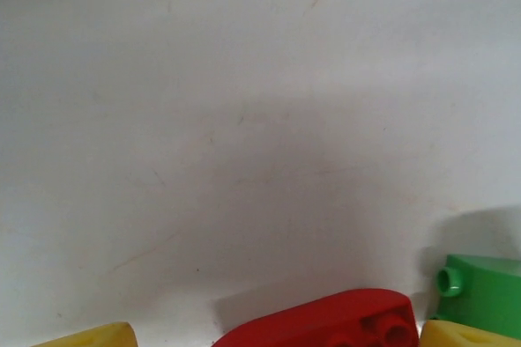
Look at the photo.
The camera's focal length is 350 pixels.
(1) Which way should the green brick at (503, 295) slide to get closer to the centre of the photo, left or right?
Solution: left
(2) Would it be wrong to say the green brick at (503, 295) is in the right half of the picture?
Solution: no
